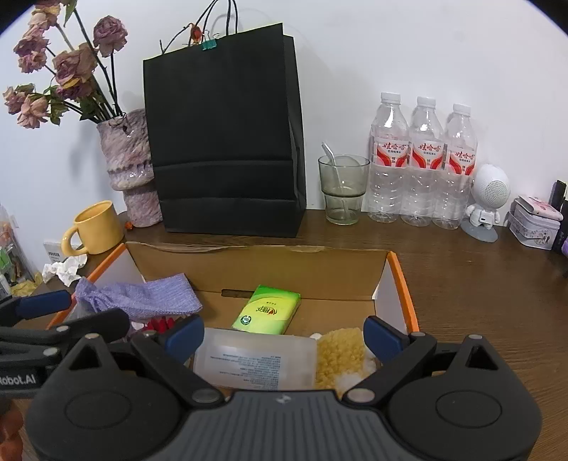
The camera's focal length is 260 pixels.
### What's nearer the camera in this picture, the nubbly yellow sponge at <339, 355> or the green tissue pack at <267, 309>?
The nubbly yellow sponge.

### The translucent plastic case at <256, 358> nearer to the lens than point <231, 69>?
Yep.

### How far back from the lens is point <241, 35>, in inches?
10.5 inches.

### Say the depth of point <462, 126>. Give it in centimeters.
32.3 centimeters.

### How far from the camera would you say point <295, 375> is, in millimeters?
164 millimeters.

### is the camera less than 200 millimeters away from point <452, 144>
Nope.

